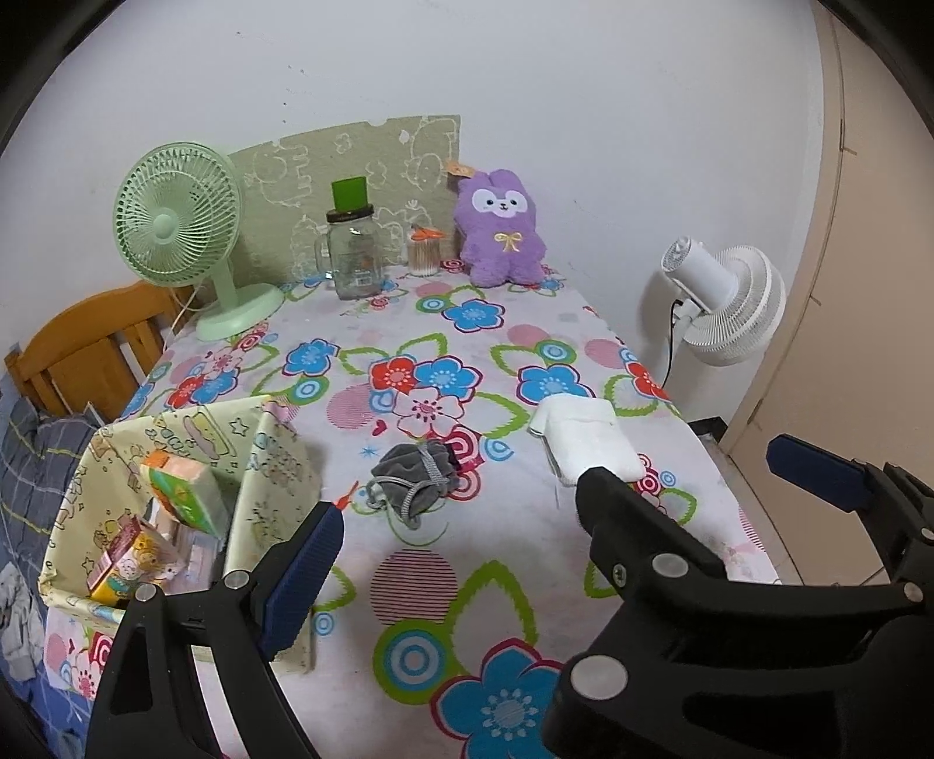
(1) Perspective aside, which is smaller, the purple plush rabbit or the grey drawstring pouch?
Solution: the grey drawstring pouch
(2) Pretend the robot grabs the green desk fan and brings it to the grey drawstring pouch. Does the gripper carry it left or right in the frame?
Solution: right
(3) compared to the green desk fan, is the purple plush rabbit closer to or farther from the camera?
Solution: farther
(4) Horizontally in the image, is the purple plush rabbit on the left or the right of the green desk fan?
Solution: right
(5) Depth from the camera, the purple plush rabbit as reference: is the grey drawstring pouch farther or closer?
Solution: closer
(6) i want the white cloth at (582, 433) where the purple plush rabbit at (494, 212) is. how far left/right, up/down and forward/back in camera terms?
Solution: left by 5.1 cm, then up by 32.2 cm, then forward by 22.1 cm
(7) Picture-wise, is the green desk fan up or down from the grey drawstring pouch?
Solution: up
